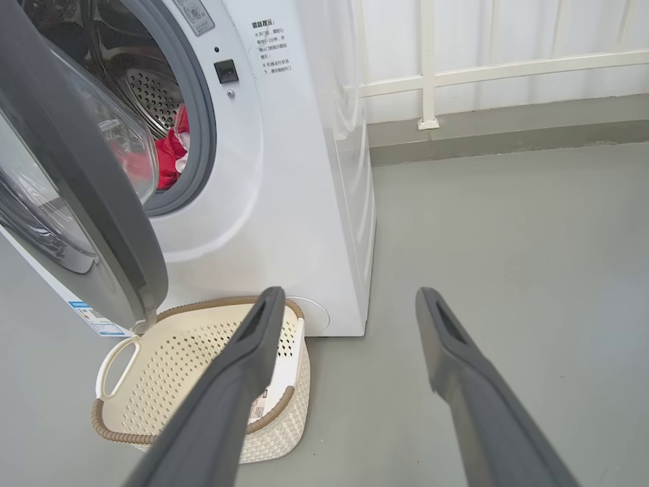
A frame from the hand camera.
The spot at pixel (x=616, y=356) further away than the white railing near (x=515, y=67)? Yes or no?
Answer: No
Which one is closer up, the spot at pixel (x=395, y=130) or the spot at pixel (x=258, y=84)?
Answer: The spot at pixel (x=258, y=84)
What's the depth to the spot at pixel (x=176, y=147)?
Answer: About 50.2 cm
